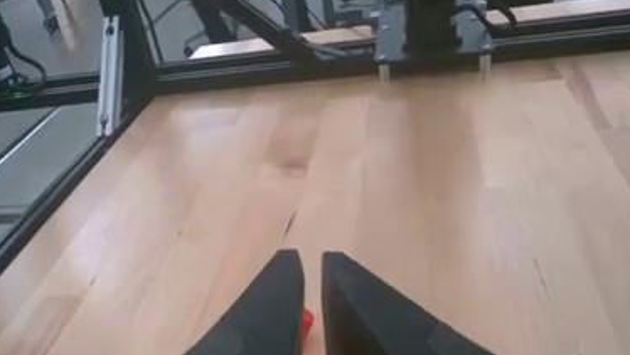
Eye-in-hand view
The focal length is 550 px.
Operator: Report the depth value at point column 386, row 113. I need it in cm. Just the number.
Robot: 56.8
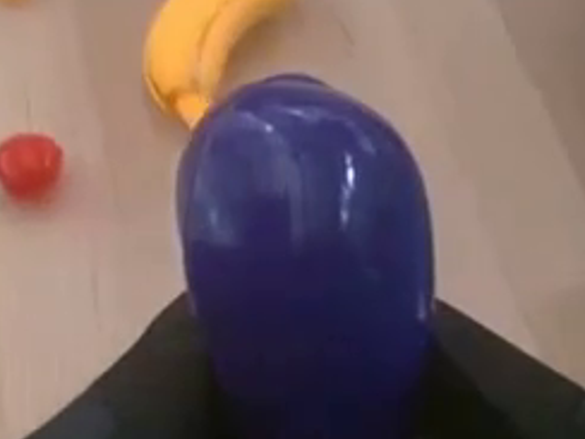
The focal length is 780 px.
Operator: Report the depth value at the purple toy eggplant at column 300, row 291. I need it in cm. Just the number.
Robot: 7.9
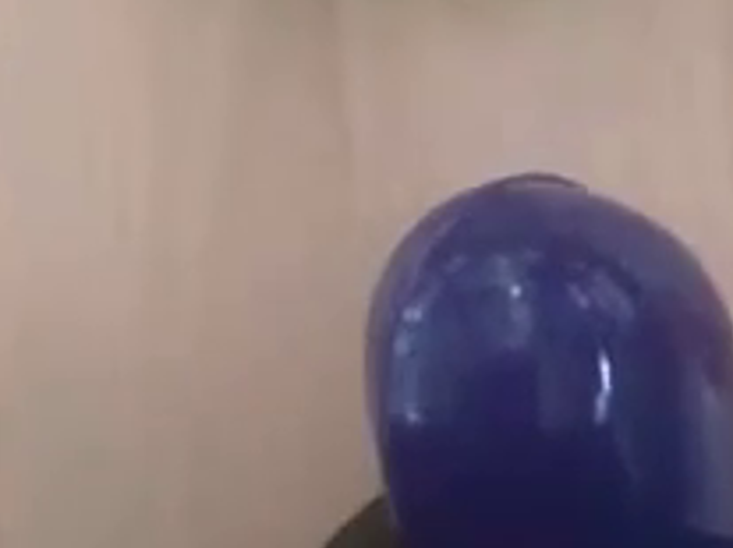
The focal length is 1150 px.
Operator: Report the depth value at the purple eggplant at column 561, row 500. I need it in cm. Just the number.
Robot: 8.0
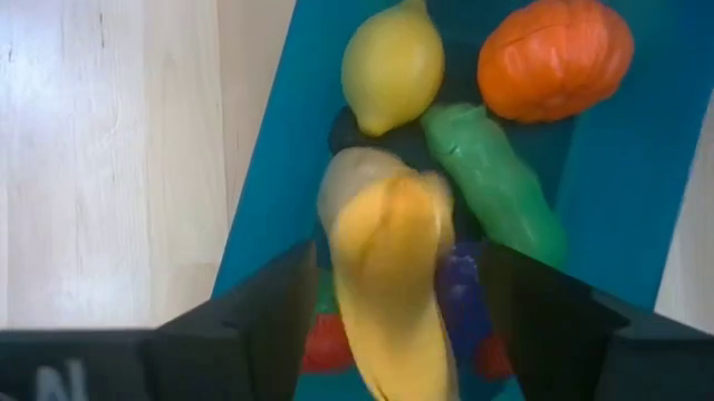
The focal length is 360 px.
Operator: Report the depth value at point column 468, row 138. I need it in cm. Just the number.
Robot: 14.7
